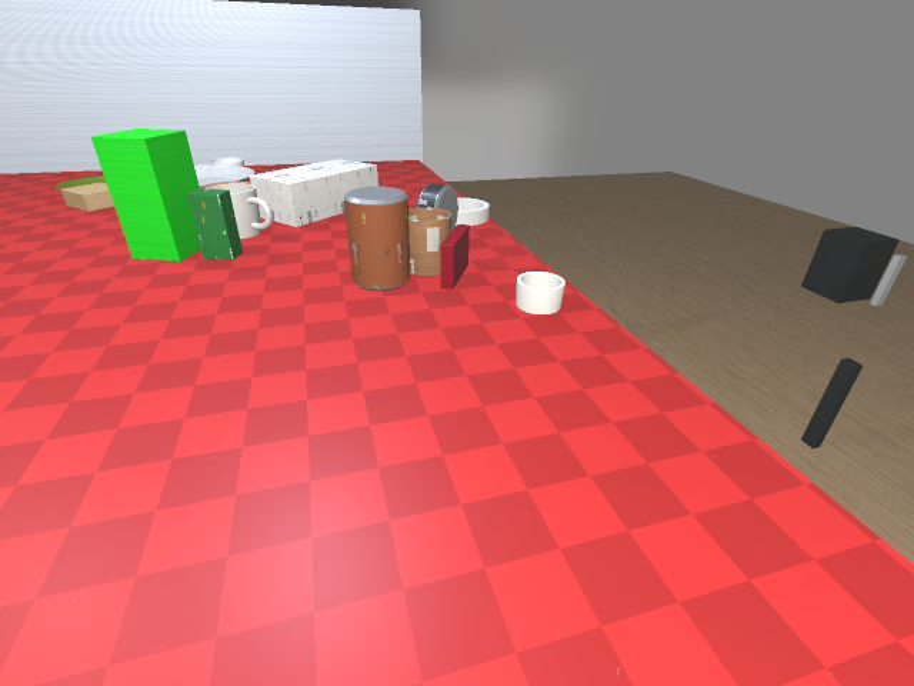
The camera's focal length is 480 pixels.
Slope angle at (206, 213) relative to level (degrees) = 90
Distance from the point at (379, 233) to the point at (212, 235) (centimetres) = 26.6
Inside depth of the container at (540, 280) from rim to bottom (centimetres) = 2.6
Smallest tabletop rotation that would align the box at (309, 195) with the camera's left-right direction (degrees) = 57
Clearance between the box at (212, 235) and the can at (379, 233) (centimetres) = 18.7
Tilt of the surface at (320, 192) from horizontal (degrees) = 90
